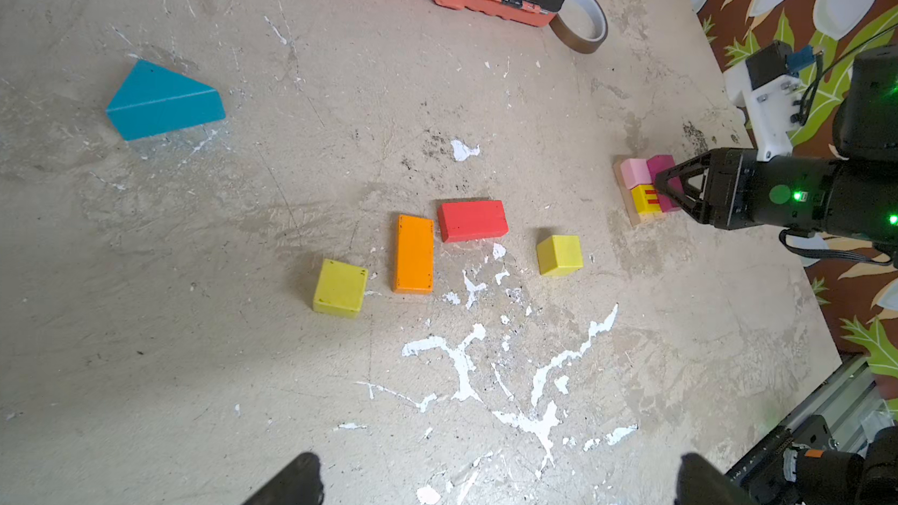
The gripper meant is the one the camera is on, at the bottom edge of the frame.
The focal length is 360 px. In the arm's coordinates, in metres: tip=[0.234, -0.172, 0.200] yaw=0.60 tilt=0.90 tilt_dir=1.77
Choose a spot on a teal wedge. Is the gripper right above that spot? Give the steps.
Teal wedge: pixel (158, 101)
Spot straight below the gripper: (377, 436)
Error right in the image ≈ -0.154 m
Error up in the image ≈ 0.186 m
Image right, in the arm's axes = (cos(yaw), sin(yaw)) = (cos(0.60), sin(0.60)) = (0.825, 0.565)
Image up, in the arm's axes = (-sin(yaw), cos(yaw)) = (-0.565, 0.825)
Move = error right × image right + error up × image up = -0.154 × (0.825, 0.565) + 0.186 × (-0.565, 0.825) = (-0.232, 0.066) m
New position = tip + move = (0.234, -0.172) + (-0.232, 0.066) = (0.002, -0.106) m
Length of the move = √((-0.232)² + 0.066²) = 0.241 m
Lined up (within 0.02 m)? 0.241 ≥ 0.02, so no
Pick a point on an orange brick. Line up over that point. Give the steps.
Orange brick: pixel (414, 254)
Spot straight below the gripper: (377, 436)
Error right in the image ≈ 0.013 m
Error up in the image ≈ 0.125 m
Image right, in the arm's axes = (cos(yaw), sin(yaw)) = (cos(0.60), sin(0.60)) = (0.825, 0.565)
Image up, in the arm's axes = (-sin(yaw), cos(yaw)) = (-0.565, 0.825)
Move = error right × image right + error up × image up = 0.013 × (0.825, 0.565) + 0.125 × (-0.565, 0.825) = (-0.060, 0.110) m
New position = tip + move = (0.234, -0.172) + (-0.060, 0.110) = (0.174, -0.062) m
Length of the move = √((-0.060)² + 0.110²) = 0.125 m
Lined up to begin with (within 0.02 m)? 0.125 ≥ 0.02, so no
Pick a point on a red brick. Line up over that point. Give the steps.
Red brick: pixel (472, 220)
Spot straight below the gripper: (377, 436)
Error right in the image ≈ 0.060 m
Error up in the image ≈ 0.161 m
Image right, in the arm's axes = (cos(yaw), sin(yaw)) = (cos(0.60), sin(0.60)) = (0.825, 0.565)
Image up, in the arm's axes = (-sin(yaw), cos(yaw)) = (-0.565, 0.825)
Move = error right × image right + error up × image up = 0.060 × (0.825, 0.565) + 0.161 × (-0.565, 0.825) = (-0.041, 0.167) m
New position = tip + move = (0.234, -0.172) + (-0.041, 0.167) = (0.193, -0.005) m
Length of the move = √((-0.041)² + 0.167²) = 0.172 m
Lined up to begin with (within 0.02 m)? 0.172 ≥ 0.02, so no
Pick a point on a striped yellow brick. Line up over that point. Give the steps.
Striped yellow brick: pixel (641, 201)
Spot straight below the gripper: (377, 436)
Error right in the image ≈ 0.260 m
Error up in the image ≈ 0.221 m
Image right, in the arm's axes = (cos(yaw), sin(yaw)) = (cos(0.60), sin(0.60)) = (0.825, 0.565)
Image up, in the arm's axes = (-sin(yaw), cos(yaw)) = (-0.565, 0.825)
Move = error right × image right + error up × image up = 0.260 × (0.825, 0.565) + 0.221 × (-0.565, 0.825) = (0.090, 0.329) m
New position = tip + move = (0.234, -0.172) + (0.090, 0.329) = (0.324, 0.157) m
Length of the move = √(0.090² + 0.329²) = 0.341 m
Lined up to begin with (within 0.02 m)? 0.341 ≥ 0.02, so no
